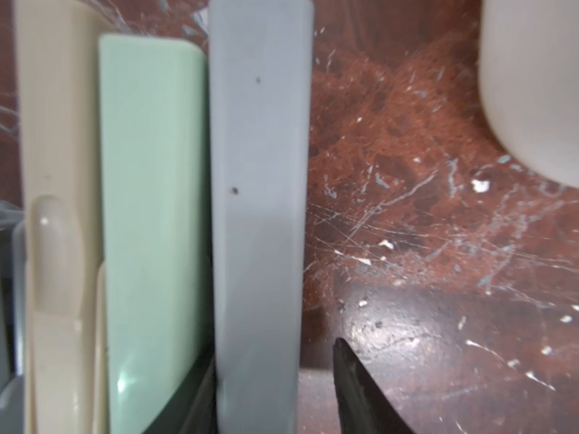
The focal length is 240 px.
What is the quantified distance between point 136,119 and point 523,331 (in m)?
0.162

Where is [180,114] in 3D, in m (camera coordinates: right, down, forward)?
(-0.028, -0.025, 0.062)

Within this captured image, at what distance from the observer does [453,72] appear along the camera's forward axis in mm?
96

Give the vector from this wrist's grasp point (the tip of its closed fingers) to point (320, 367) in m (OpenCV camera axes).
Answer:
(0.018, 0.013, 0.013)

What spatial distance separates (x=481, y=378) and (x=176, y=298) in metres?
0.131

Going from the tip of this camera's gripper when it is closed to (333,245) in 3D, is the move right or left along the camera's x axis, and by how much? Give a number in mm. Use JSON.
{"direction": "right", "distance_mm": 23}

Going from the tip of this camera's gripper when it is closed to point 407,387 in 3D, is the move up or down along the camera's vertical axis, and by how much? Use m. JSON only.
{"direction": "down", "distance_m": 0.021}

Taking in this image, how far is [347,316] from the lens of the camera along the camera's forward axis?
4.19 inches

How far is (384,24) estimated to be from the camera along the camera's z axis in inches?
3.68

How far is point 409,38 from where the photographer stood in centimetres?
9.4

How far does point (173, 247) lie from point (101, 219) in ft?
0.080

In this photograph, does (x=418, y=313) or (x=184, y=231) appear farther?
(x=418, y=313)

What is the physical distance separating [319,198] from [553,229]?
95 mm

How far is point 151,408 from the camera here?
70 millimetres

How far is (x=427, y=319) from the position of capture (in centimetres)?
10.7

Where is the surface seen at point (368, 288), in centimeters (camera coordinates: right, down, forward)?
(3.3, 2.8, 10.5)

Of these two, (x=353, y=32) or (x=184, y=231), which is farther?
(x=353, y=32)

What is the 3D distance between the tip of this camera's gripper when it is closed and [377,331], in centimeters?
4.4

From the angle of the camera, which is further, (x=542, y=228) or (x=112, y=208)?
(x=542, y=228)

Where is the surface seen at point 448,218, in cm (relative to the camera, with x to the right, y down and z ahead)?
(6.5, 0.0, 10.2)

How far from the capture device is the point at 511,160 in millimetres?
100

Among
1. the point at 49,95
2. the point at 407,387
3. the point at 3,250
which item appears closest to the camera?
the point at 49,95

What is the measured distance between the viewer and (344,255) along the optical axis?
0.339ft

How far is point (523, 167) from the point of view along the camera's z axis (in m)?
0.101

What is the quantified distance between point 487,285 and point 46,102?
16.3 centimetres

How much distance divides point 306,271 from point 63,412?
0.304 feet

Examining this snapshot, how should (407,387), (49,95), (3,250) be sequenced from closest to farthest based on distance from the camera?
(49,95)
(3,250)
(407,387)
